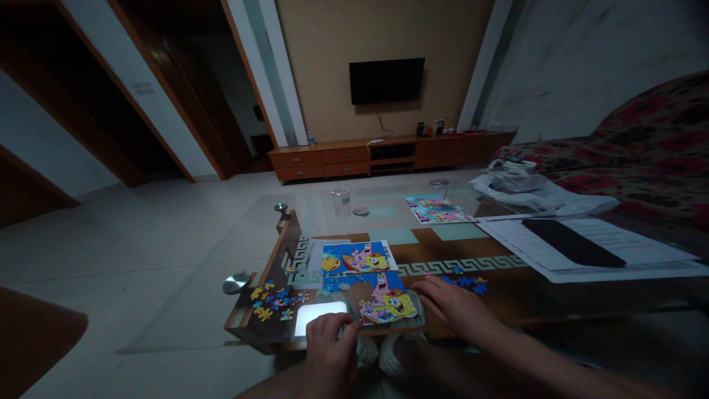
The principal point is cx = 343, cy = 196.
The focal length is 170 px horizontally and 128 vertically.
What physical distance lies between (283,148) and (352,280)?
6.265 ft

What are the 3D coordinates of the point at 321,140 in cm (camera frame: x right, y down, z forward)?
(-23.9, -81.4, 189.2)

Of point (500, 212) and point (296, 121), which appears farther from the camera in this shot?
point (296, 121)

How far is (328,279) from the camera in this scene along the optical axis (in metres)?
0.354

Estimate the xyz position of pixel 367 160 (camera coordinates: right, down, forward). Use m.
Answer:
(0.248, -0.487, 1.726)

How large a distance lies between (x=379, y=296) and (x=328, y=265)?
0.128 metres

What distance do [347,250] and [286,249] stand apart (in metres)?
0.325

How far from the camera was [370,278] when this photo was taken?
1.145 ft

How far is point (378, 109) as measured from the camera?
5.781 ft

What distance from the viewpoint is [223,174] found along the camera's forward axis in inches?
83.94

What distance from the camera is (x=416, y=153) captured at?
180.6 centimetres

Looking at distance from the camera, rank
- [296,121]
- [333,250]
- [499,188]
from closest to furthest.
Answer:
1. [333,250]
2. [499,188]
3. [296,121]

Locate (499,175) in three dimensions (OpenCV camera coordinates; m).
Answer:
(0.541, -0.100, 0.595)

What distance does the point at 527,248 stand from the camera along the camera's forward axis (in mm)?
386

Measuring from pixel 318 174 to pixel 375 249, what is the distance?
1447mm

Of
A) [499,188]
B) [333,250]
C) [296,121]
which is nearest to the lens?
[333,250]

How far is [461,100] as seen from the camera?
1.851 m

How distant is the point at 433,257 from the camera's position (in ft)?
2.181

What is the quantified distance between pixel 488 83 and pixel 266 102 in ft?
6.814

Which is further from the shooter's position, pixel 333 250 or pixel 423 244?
pixel 423 244

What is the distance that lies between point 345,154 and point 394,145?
0.501 m

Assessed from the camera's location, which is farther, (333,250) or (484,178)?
(484,178)

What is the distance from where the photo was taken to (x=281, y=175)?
1747 mm
